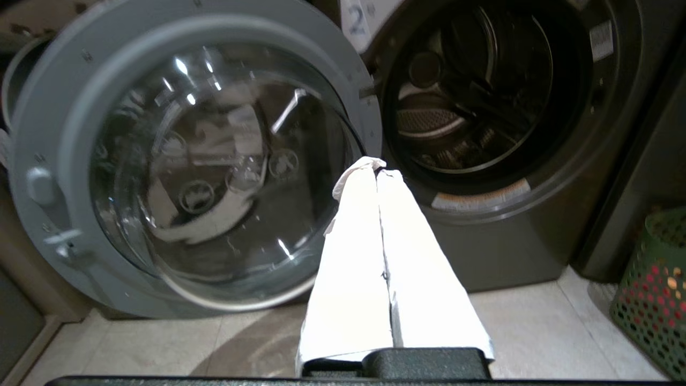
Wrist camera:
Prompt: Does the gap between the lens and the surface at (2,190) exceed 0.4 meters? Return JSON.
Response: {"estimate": true}

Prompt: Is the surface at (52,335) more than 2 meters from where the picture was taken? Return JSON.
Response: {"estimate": false}

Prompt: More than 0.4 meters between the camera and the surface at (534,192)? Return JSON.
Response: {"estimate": true}

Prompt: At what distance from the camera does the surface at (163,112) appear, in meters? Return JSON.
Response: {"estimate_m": 0.456}

